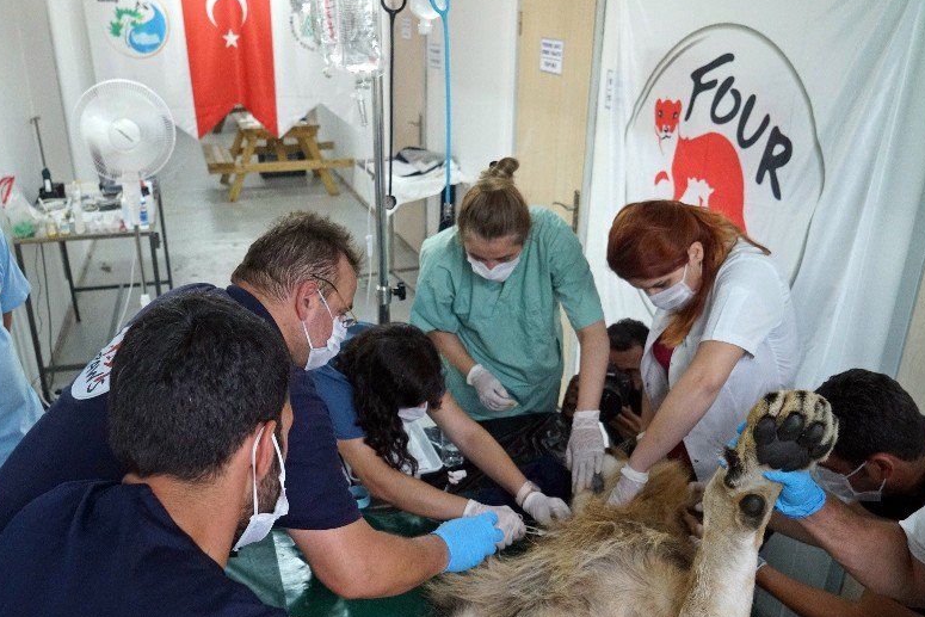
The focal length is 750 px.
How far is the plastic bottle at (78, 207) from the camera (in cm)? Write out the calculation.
Edge pixels: (75, 181), (79, 234)
Real span ≈ 30.6 cm
Span in pixels = √((79 − 75)² + (234 − 181)²) = 53 px
Distance from the camera = focal length × real span / span in pixels = 750 × 30.6 / 53 = 433.0 cm
